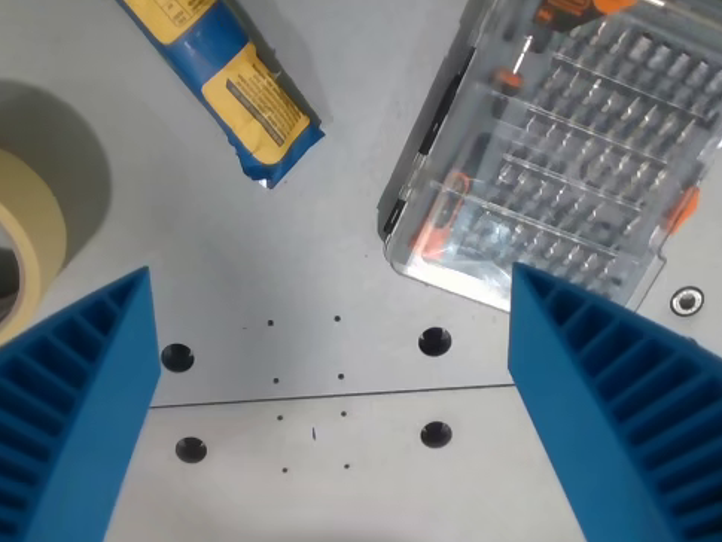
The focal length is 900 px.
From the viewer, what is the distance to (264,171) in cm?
41.9

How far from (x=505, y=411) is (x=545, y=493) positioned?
2.49 inches

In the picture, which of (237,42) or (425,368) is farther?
(425,368)

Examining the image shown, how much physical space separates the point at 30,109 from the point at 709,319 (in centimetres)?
36.5

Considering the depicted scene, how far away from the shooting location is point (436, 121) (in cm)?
43.2

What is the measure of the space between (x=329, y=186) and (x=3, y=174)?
154 millimetres

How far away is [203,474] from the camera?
1.707ft

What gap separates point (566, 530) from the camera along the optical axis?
0.547 m

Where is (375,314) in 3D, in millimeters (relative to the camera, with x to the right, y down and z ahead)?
(8, 24, 483)

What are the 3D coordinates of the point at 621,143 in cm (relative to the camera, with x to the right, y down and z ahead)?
(12.3, -6.0, 43.0)

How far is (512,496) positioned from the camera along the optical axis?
0.535 meters

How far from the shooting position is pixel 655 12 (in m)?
0.405

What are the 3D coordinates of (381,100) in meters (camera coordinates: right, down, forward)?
(0.010, -0.082, 0.435)

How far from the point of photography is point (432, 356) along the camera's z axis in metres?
0.495

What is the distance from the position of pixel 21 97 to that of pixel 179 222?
94 mm

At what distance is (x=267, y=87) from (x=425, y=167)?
86 millimetres

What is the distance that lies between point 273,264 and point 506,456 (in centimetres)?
17.9

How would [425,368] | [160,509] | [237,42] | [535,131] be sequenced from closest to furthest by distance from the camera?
[237,42] → [535,131] → [425,368] → [160,509]

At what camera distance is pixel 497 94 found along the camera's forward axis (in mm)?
420

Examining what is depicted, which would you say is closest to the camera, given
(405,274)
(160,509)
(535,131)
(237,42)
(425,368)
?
(237,42)

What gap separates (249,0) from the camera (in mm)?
414

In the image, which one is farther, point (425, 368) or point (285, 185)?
point (425, 368)
